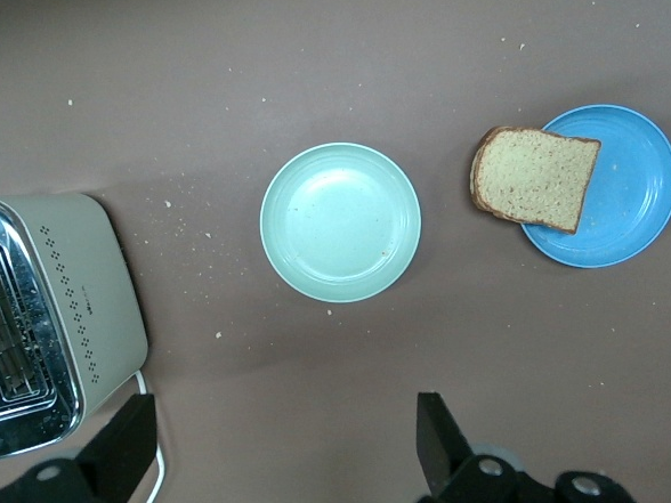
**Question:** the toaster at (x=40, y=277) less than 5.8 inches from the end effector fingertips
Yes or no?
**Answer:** No

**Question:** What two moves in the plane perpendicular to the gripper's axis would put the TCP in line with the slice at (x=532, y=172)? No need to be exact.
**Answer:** 10 inches to the right, 4 inches up

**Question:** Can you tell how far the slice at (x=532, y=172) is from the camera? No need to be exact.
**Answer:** 20 inches

